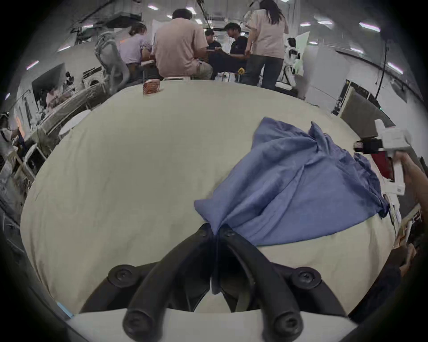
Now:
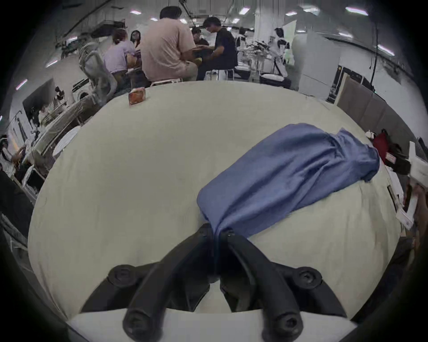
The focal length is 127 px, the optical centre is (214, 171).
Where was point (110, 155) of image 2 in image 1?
[123, 134]
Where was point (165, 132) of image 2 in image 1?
[179, 120]
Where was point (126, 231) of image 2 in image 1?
[134, 199]
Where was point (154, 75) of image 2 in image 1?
[166, 70]
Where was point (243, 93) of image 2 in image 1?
[252, 96]
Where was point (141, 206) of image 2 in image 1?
[153, 177]
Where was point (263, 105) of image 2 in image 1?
[270, 107]
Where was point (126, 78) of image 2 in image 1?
[138, 70]
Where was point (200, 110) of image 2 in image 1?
[211, 105]
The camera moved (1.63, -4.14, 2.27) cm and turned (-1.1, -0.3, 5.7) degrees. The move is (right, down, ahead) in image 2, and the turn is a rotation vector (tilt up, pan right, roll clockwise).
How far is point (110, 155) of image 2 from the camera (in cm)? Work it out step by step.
Match in image 1: (123, 134)
Lens distortion: too large to triangulate
Depth by eye: about 26.9 cm
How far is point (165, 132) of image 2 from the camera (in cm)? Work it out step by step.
Match in image 1: (179, 120)
Lens distortion: too large to triangulate
Depth by eye: about 31.7 cm
